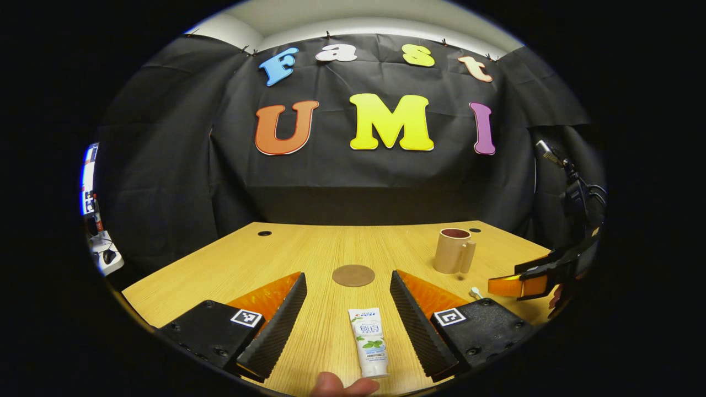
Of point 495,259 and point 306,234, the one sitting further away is point 306,234.
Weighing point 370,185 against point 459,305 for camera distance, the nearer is point 459,305.
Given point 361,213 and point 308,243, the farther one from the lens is point 361,213.
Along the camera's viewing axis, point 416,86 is 617 millimetres out.
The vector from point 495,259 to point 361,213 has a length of 526 millimetres.
